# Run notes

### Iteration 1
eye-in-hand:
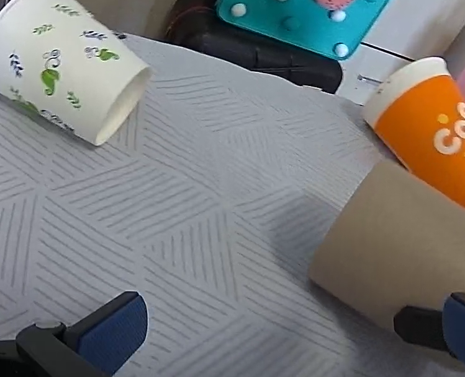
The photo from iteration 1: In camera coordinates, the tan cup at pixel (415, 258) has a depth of 19.3 cm.

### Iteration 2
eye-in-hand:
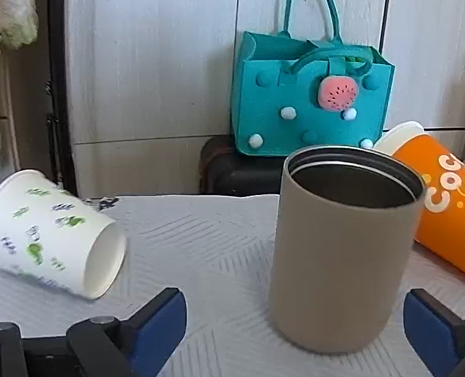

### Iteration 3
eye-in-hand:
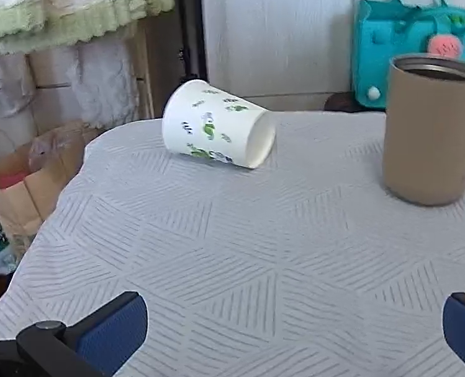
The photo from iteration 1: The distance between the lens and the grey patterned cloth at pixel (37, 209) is 20.8 cm.
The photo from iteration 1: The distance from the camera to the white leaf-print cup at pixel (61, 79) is 21.4 cm.
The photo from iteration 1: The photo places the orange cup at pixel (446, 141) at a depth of 32.5 cm.
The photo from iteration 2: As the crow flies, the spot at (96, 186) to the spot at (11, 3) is 44.3 cm.
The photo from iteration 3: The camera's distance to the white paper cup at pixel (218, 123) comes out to 38.1 cm.
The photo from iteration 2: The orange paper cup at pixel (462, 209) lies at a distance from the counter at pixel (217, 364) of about 20.3 cm.
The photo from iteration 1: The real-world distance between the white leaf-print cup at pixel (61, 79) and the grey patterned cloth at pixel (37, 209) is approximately 6.4 cm.
